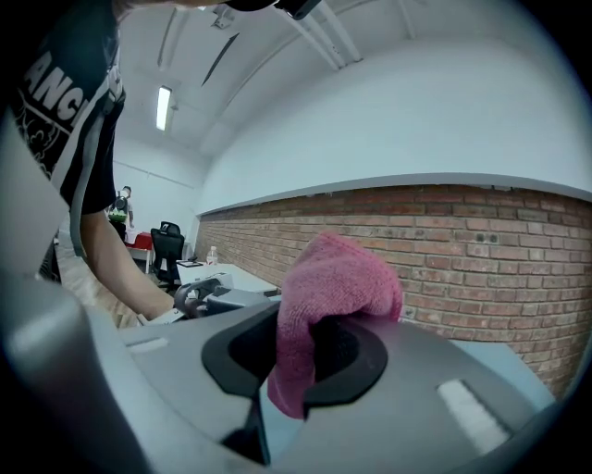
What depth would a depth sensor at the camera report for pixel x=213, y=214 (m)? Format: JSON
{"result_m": 2.5}
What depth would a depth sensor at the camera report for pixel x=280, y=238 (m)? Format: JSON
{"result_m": 1.1}
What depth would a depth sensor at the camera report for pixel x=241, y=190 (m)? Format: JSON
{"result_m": 1.4}
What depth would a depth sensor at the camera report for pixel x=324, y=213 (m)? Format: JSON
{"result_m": 0.9}
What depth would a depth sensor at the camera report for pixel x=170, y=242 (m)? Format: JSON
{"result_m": 1.4}
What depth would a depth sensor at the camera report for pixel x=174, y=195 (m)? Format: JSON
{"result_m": 2.9}
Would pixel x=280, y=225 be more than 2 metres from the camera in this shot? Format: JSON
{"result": false}
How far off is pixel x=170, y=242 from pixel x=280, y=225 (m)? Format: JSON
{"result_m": 1.6}
